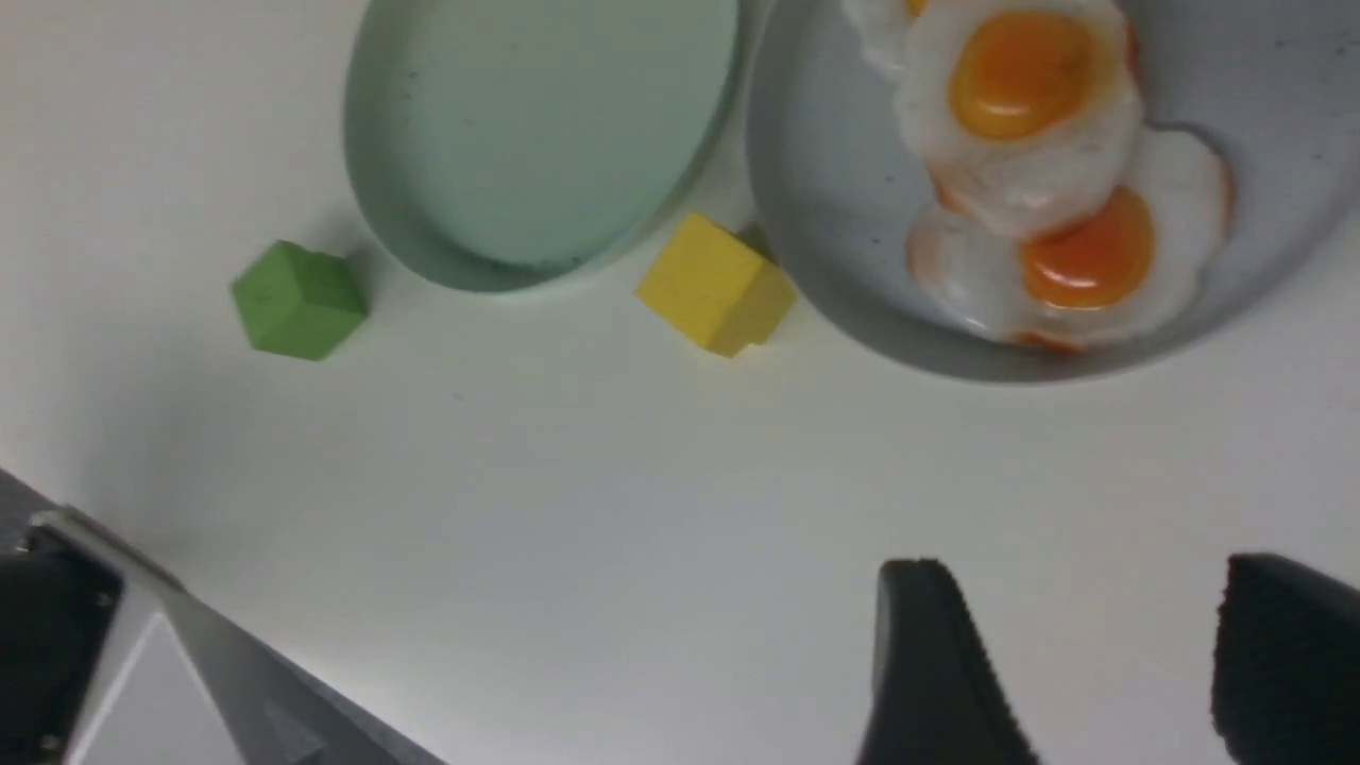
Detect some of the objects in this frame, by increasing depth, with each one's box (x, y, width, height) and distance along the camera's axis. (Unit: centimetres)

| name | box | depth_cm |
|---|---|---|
| gray pan | [747, 0, 613, 382] | 27.0 |
| fried egg | [907, 130, 328, 222] | 27.6 |
| fried egg | [894, 0, 250, 241] | 28.1 |
| yellow cube | [636, 214, 160, 144] | 31.0 |
| green cube | [232, 241, 135, 120] | 39.6 |
| light green plate | [344, 0, 397, 292] | 40.3 |

